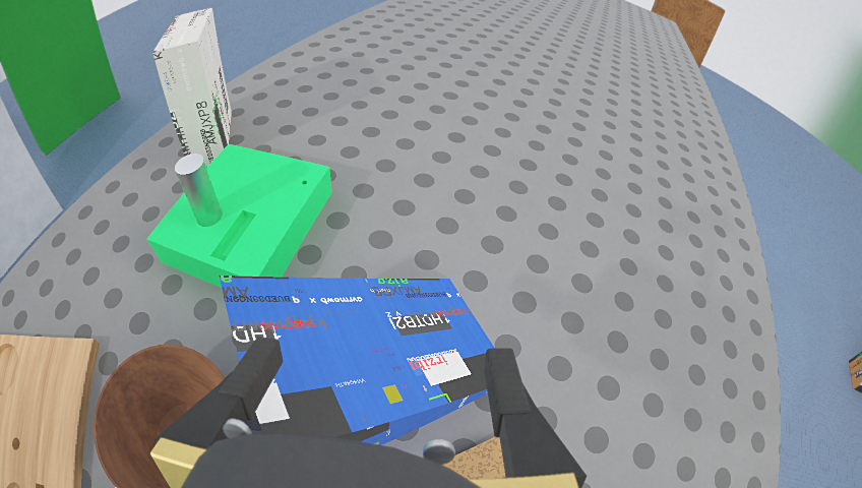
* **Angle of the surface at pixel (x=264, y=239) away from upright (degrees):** 90°
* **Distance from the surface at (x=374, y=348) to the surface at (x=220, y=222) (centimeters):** 14.6 centimetres
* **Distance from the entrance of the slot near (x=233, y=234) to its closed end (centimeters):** 0.5 centimetres
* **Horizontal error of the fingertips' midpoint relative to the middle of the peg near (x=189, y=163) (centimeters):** 17.9 centimetres
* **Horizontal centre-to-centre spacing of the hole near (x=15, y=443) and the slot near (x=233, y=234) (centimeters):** 22.6 centimetres
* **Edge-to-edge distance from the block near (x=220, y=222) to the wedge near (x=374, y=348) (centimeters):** 2.9 centimetres
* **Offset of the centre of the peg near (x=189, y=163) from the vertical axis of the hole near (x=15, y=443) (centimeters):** 22.3 centimetres
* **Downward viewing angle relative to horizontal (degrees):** 50°
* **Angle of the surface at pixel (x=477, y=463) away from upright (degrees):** 79°
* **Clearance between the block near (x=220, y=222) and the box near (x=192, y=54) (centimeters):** 1.3 centimetres
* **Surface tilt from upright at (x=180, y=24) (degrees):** 90°
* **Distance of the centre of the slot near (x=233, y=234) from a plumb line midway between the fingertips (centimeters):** 15.2 centimetres
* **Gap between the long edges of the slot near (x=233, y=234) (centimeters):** 1.2 centimetres
